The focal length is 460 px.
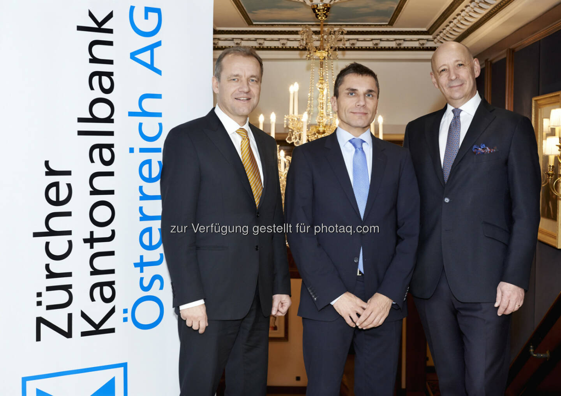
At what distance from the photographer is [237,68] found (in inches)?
74.9

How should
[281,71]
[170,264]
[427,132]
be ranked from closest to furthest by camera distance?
[170,264] → [427,132] → [281,71]

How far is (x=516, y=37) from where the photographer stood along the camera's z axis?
461 cm

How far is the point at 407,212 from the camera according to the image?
197 centimetres

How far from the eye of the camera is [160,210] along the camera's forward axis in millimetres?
2123

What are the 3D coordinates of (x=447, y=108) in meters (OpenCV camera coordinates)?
(0.77, -0.41, 2.15)

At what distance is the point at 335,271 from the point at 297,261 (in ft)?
0.54

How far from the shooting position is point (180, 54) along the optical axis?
2.13 metres

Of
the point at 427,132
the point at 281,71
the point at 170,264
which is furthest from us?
the point at 281,71

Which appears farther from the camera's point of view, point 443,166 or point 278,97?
point 278,97

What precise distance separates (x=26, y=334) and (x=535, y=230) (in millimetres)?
2109

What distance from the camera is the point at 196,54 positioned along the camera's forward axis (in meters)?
2.16

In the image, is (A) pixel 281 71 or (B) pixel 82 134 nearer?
(B) pixel 82 134

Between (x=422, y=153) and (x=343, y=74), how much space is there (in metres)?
0.51

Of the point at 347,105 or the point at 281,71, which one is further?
the point at 281,71

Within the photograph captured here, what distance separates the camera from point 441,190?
2.00m

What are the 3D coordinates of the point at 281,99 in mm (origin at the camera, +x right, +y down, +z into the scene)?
(8, -1405, 6586)

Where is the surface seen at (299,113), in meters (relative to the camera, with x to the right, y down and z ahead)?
(0.27, -1.22, 6.71)

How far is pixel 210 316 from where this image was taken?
5.96ft

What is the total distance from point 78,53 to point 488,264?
6.30ft

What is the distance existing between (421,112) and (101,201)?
5481 mm

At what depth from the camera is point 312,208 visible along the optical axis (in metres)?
1.99

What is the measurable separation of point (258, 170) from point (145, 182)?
1.75ft
